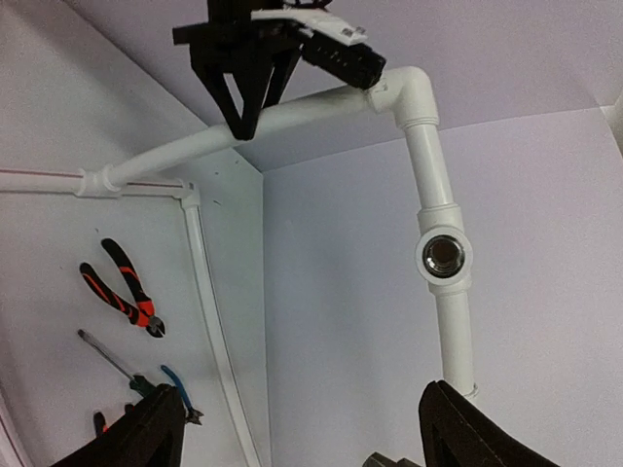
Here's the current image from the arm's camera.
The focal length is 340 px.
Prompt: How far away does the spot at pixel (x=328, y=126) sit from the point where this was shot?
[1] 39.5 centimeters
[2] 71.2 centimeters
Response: 2

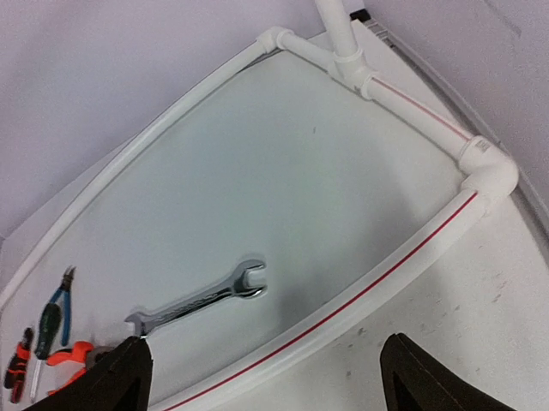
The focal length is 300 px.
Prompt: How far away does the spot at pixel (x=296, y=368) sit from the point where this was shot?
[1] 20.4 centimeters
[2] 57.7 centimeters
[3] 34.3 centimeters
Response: 1

